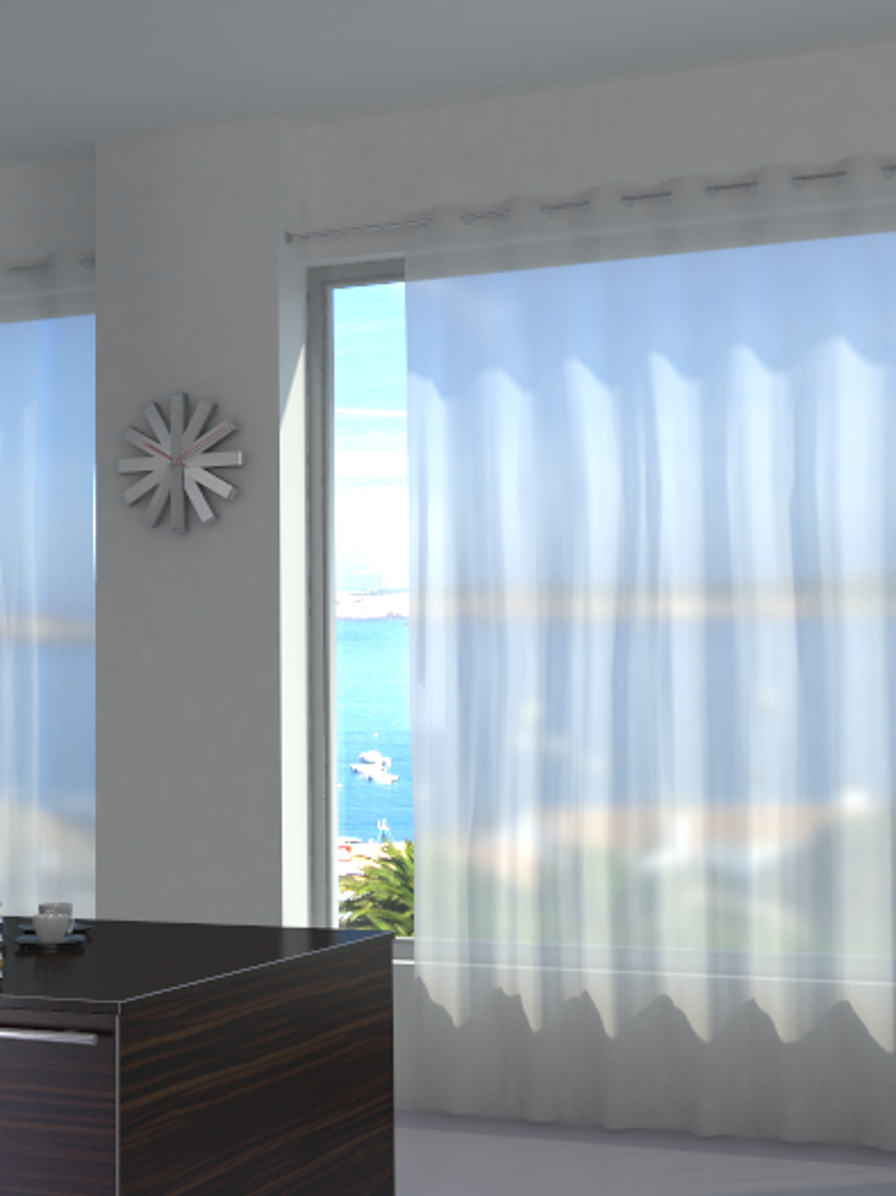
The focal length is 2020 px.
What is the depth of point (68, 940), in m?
4.34
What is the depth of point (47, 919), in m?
4.61
